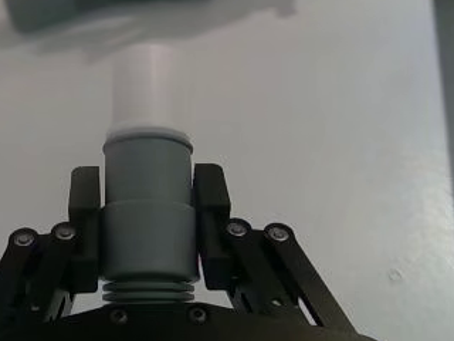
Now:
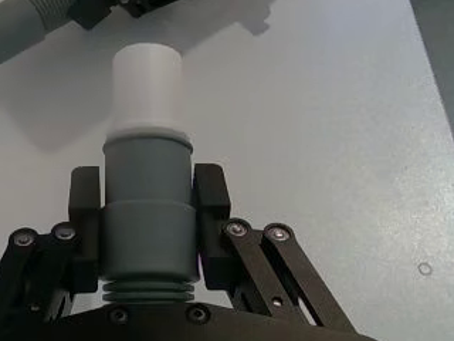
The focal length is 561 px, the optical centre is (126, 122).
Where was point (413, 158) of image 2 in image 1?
[406, 169]
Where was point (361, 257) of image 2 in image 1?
[336, 256]
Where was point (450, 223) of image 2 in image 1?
[428, 235]
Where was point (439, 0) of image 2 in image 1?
out of view
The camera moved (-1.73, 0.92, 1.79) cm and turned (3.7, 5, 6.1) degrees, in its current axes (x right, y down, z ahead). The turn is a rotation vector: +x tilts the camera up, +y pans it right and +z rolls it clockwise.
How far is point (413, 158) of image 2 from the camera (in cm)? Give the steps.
Match in image 1: (406, 169)
Lens distortion: small
Without the rotation = (406, 169) rotated by (-3.7, -5, -6.1) degrees = (354, 177)
Disparity in x = 354 − 413 = -59 px
Pixels from centre = 354 − 126 = 228 px
Depth = (focal length × move right − pixels from centre × move ahead) / disparity = (561 × (-1.73) − 228 × 1.79) / (-59) = (-970.53 − 408.12) / (-59) = -1378.65 / (-59) = 23.4 cm
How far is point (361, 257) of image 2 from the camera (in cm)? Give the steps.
Match in image 1: (336, 256)
Lens distortion: small
Without the rotation = (336, 256) rotated by (-3.7, -5, -6.1) degrees = (299, 270)
Disparity in x = 299 − 361 = -62 px
Pixels from centre = 299 − 126 = 173 px
Depth = (focal length × move right − pixels from centre × move ahead) / disparity = (561 × (-1.73) − 173 × 1.79) / (-62) = (-970.53 − 309.67) / (-62) = -1280.2 / (-62) = 20.6 cm
